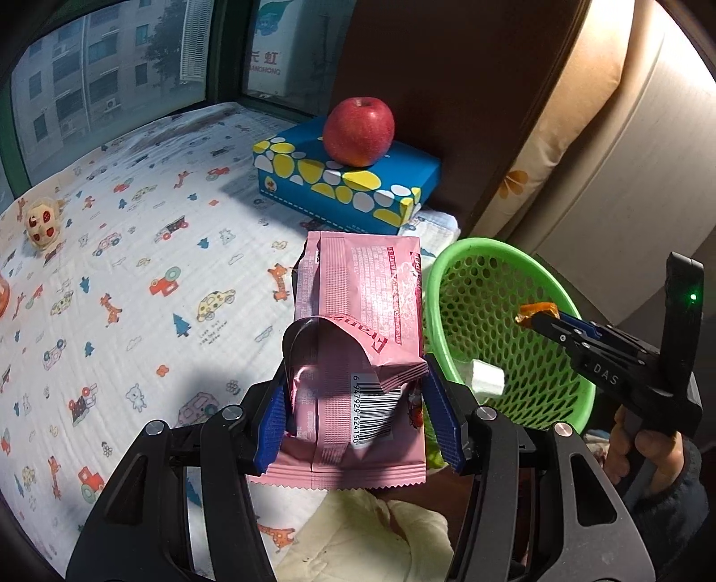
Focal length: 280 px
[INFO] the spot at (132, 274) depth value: 25.4 cm
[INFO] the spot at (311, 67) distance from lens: 75.2 cm
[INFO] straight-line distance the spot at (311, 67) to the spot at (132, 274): 93.6 cm
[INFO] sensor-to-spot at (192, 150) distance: 42.9 cm
